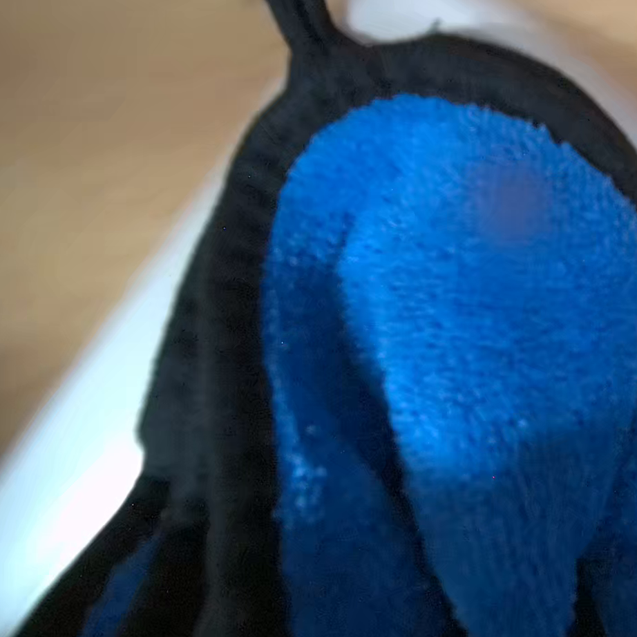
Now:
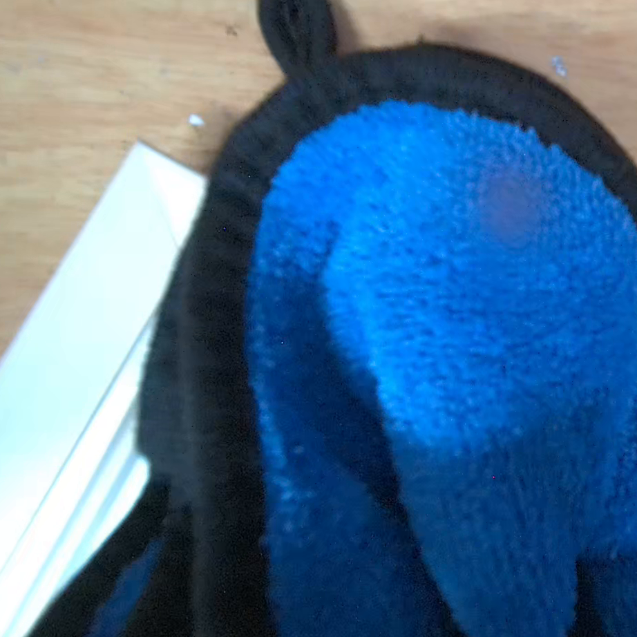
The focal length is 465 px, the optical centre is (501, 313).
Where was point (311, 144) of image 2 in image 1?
moved
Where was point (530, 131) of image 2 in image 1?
moved
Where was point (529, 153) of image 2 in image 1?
moved
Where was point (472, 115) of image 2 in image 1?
moved
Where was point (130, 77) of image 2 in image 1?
out of view
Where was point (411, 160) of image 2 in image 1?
moved
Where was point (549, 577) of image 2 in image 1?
on the gripper
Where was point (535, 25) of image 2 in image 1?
out of view
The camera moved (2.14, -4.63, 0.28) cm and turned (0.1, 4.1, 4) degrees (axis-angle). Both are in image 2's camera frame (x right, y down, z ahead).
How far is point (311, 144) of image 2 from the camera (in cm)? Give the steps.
In image 1: it moved, so can't triangulate
Depth ≈ 7.4 cm
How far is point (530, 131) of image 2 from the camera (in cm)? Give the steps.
In image 1: it moved, so can't triangulate
Depth ≈ 7.5 cm
